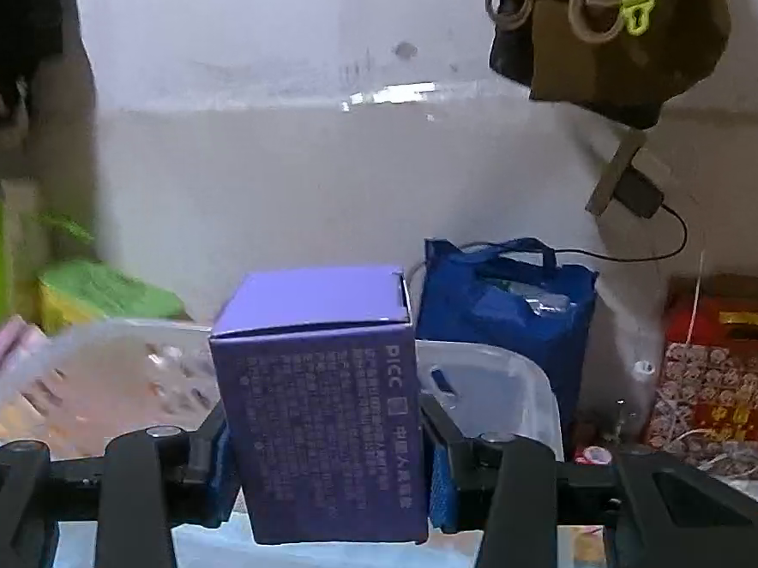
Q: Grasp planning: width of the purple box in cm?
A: 3.4
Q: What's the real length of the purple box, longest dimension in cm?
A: 5.6
